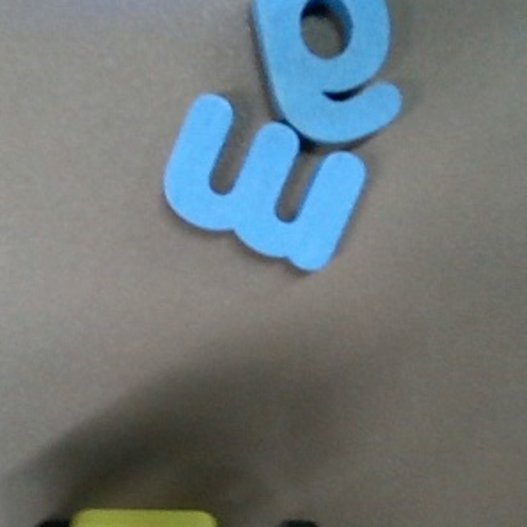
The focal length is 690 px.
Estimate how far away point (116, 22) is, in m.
0.131
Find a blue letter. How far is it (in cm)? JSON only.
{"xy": [318, 96], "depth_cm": 12.7}
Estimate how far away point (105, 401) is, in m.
0.146
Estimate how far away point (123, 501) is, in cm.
15.0
